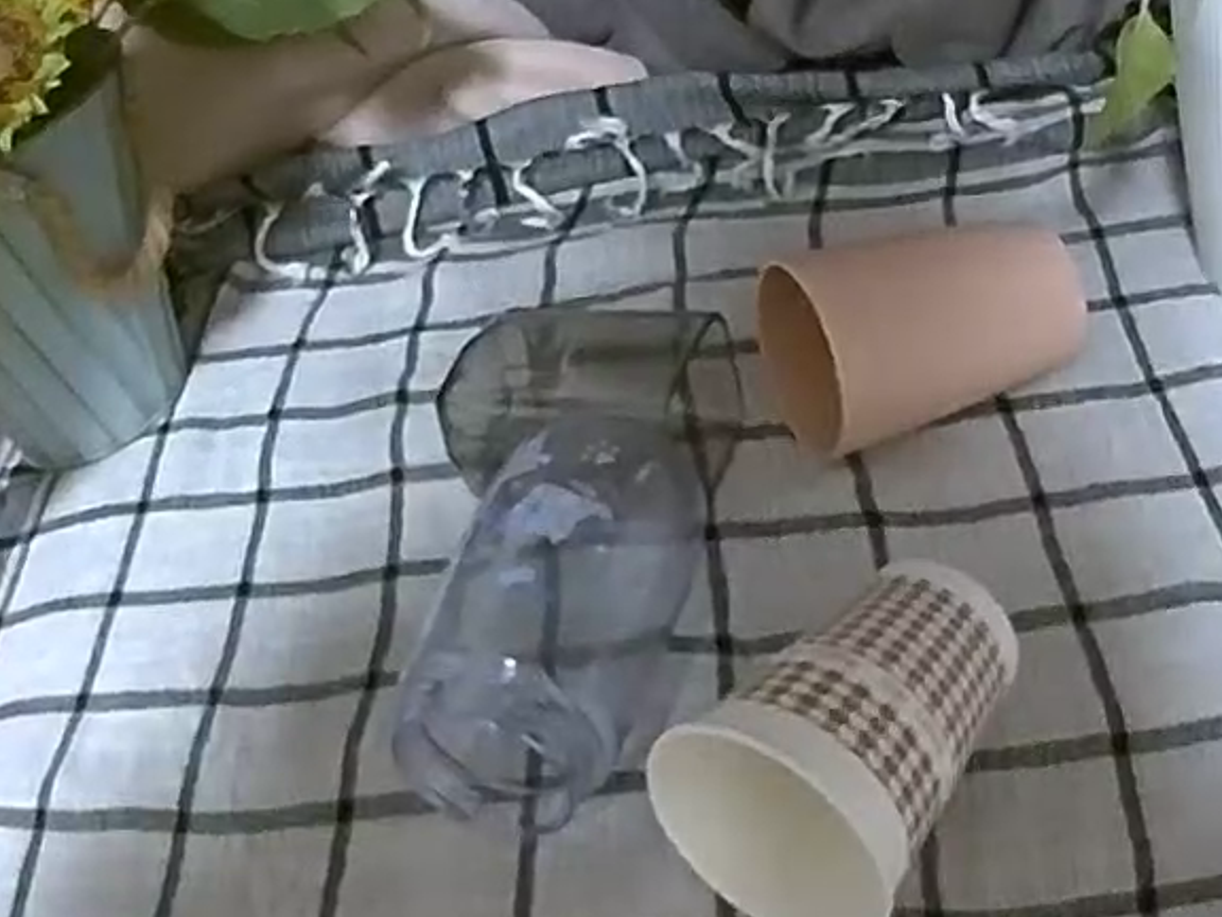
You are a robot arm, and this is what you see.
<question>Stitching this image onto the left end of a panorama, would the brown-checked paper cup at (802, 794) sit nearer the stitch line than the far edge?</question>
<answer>yes</answer>
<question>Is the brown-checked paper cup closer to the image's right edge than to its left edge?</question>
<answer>yes</answer>
